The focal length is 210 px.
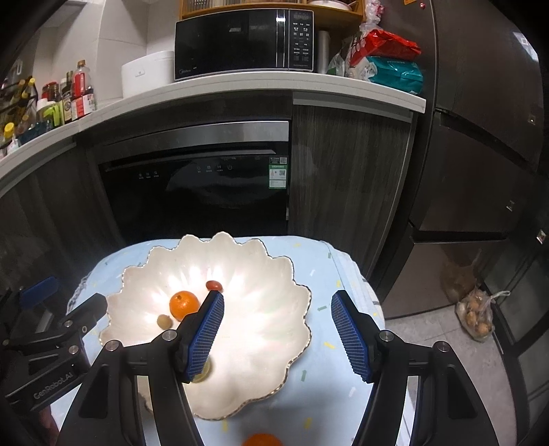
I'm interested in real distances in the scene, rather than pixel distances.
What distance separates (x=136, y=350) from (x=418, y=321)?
1036mm

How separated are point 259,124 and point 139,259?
1.306 ft

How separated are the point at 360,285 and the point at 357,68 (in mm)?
606

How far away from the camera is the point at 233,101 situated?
1.293 feet

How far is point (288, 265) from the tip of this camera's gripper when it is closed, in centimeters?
16.1

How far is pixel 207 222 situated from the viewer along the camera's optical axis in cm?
59.3

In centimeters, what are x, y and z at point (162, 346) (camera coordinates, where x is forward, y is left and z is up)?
(6.4, 4.4, -4.2)

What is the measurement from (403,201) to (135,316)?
0.69 m

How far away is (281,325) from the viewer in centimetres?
25.9

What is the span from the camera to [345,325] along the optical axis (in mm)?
91

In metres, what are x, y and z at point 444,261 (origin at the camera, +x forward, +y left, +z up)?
(0.544, -0.564, -0.086)

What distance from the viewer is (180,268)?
1.067 ft

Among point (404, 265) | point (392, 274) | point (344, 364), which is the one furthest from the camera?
point (392, 274)

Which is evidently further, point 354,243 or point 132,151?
point 354,243

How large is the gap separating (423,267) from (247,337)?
0.59 meters

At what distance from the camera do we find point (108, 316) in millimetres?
204

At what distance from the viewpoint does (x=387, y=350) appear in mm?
64

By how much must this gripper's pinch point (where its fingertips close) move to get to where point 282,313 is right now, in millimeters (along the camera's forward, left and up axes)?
(140, -5, -67)

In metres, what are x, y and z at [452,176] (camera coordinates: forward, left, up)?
(0.382, -0.444, 0.152)

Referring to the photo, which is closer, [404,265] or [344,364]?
[344,364]

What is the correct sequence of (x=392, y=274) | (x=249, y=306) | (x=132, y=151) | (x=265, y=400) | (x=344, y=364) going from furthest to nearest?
(x=392, y=274)
(x=132, y=151)
(x=249, y=306)
(x=344, y=364)
(x=265, y=400)

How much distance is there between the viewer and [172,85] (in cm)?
32.8

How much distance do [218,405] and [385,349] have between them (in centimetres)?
19.0

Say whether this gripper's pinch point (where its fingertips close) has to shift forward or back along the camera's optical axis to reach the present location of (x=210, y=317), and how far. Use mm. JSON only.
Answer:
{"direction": "back", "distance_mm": 38}

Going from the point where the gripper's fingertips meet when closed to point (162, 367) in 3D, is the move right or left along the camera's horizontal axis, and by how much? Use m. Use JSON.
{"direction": "left", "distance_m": 0.041}

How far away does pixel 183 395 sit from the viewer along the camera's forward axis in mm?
48

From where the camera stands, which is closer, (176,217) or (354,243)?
(176,217)
